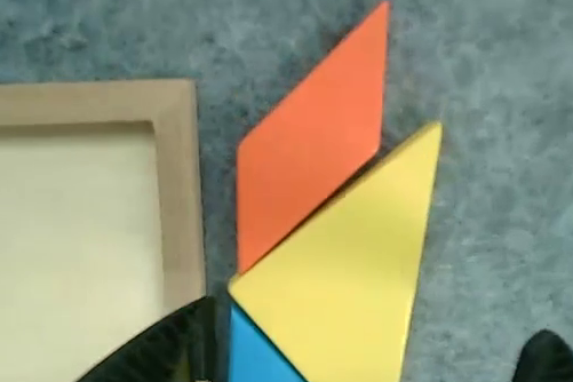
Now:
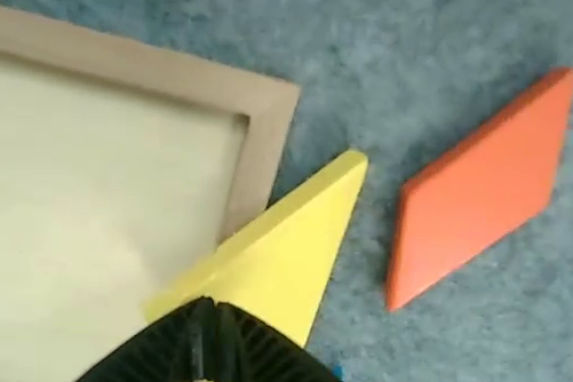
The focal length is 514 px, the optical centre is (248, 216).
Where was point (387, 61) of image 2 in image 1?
[262, 32]
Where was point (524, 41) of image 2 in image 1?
out of view
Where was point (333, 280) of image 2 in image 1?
hidden
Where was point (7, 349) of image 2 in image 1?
out of view
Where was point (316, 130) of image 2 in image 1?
[218, 119]
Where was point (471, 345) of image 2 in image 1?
[449, 294]
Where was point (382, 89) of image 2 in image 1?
[267, 61]
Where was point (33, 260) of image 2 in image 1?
out of view
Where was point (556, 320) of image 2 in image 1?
[530, 245]
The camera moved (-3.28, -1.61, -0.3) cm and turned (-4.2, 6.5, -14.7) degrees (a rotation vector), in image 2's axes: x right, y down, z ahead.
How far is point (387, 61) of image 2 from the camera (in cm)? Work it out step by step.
In image 1: (262, 32)
Lens distortion: small
Corrected for the turn = (262, 32) rotated by (4.2, -6.5, 14.7) degrees = (256, -9)
Parallax in x = 256 - 387 = -131 px
Pixels from centre = 256 - 248 = 8 px
Depth = (focal length * move right - pixels from centre * move ahead) / parallax = (514 * (-3.28) - 8 * (-0.3)) / (-131) = (-1685.92 - (-2.4)) / (-131) = -1683.52 / (-131) = 12.9 cm
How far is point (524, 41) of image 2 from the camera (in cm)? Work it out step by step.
In image 1: out of view, so can't triangulate
Estimated depth ~ 12.7 cm
